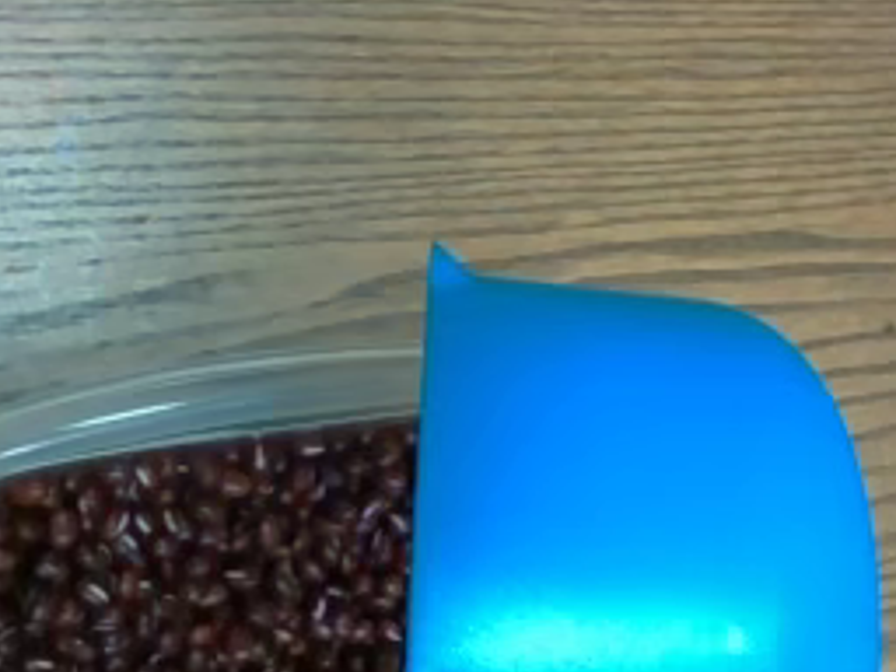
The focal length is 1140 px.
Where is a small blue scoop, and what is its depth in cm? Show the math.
Location: (645, 540)
Edges: (409, 609), (881, 637)
Size in the image = sqrt((881 - 409)**2 + (637 - 609)**2) = 473 px
Physical size ~ 4.5 cm
Depth = focal length * physical size / size in the image = 1140 * 4.5 / 473 = 10.8 cm
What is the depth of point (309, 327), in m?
0.27
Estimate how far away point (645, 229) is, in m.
0.30
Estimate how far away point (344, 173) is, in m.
0.27
